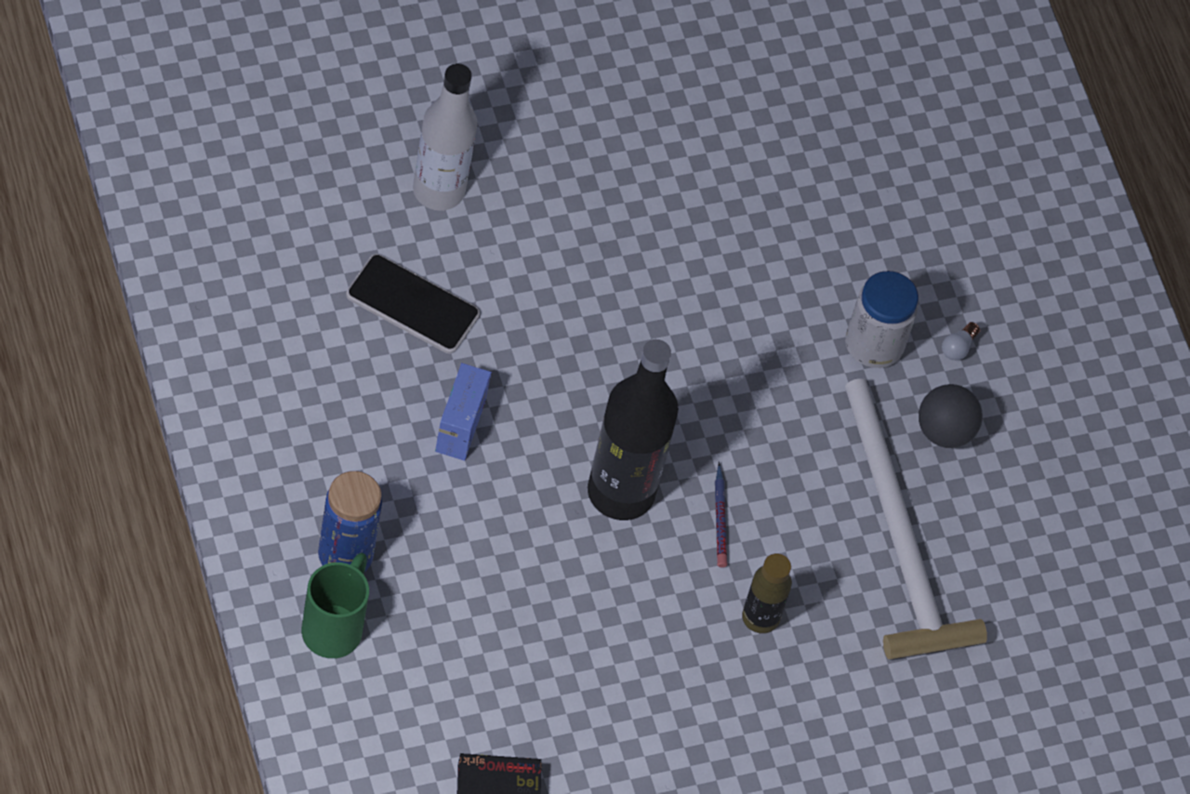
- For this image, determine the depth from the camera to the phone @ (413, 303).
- about 17.4ft
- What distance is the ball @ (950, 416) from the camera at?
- about 17.2ft
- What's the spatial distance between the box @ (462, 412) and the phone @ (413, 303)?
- about 0.6ft
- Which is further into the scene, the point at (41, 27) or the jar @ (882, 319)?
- the point at (41, 27)
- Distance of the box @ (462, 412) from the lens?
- about 17.0ft
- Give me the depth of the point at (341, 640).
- about 16.5ft
